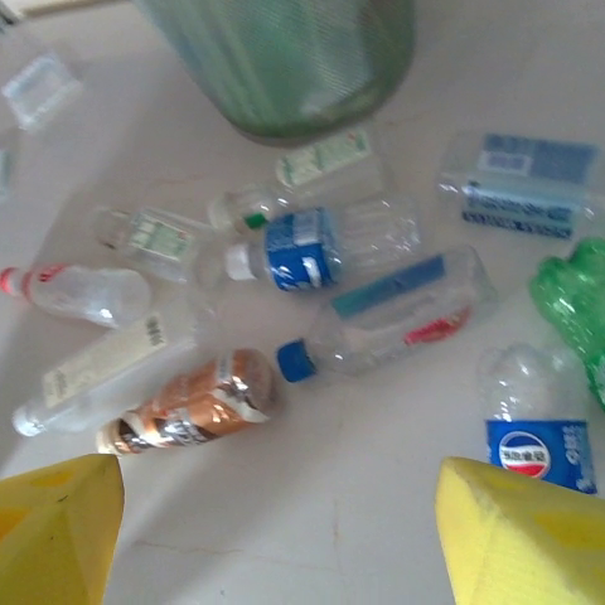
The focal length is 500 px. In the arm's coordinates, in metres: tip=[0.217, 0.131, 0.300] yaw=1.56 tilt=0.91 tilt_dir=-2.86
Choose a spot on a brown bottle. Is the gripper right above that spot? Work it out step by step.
Brown bottle: pixel (193, 403)
Going straight down, the gripper lands at: (422, 496)
Error right in the image ≈ -0.153 m
Error up in the image ≈ 0.064 m
Image right, in the arm's axes = (cos(yaw), sin(yaw)) = (cos(1.56), sin(1.56)) = (0.011, 1.000)
Image up, in the arm's axes = (-sin(yaw), cos(yaw)) = (-1.000, 0.011)
Move = error right × image right + error up × image up = -0.153 × (0.011, 1.000) + 0.064 × (-1.000, 0.011) = (-0.066, -0.152) m
Goal = tip + move = (0.217, 0.131) + (-0.066, -0.152) = (0.151, -0.021) m
Length of the move = √((-0.066)² + (-0.152)²) = 0.166 m
Lined up (within 0.02 m)? 0.166 ≥ 0.02, so no
